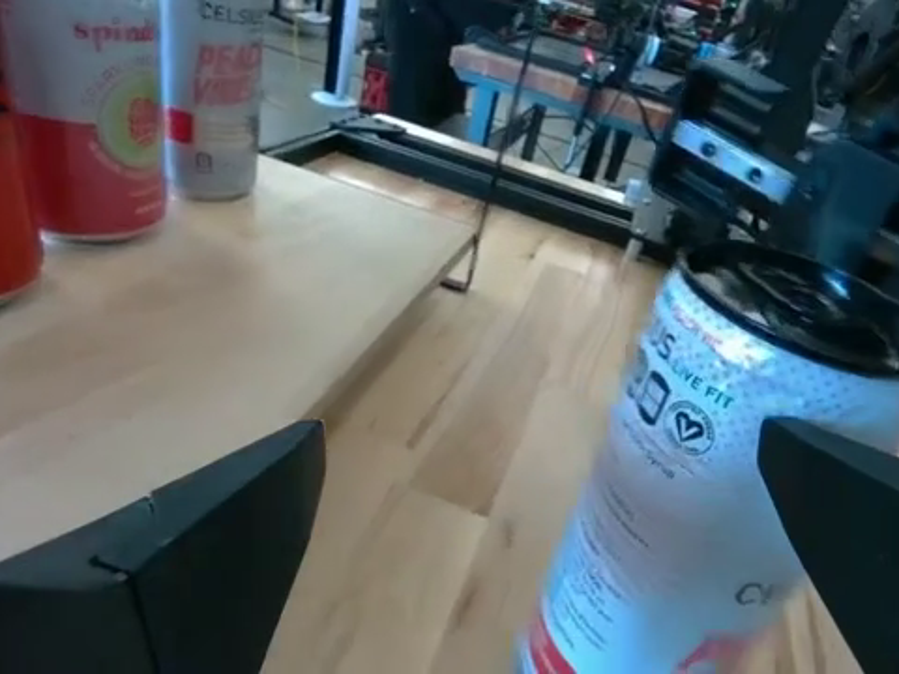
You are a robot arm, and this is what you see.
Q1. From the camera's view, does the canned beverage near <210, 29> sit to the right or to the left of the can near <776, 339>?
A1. left

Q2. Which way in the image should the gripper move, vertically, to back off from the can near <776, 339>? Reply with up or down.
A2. down

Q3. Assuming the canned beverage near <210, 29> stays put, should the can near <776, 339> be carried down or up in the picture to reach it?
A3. up

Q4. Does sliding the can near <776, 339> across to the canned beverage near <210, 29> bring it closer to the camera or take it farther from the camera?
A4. farther

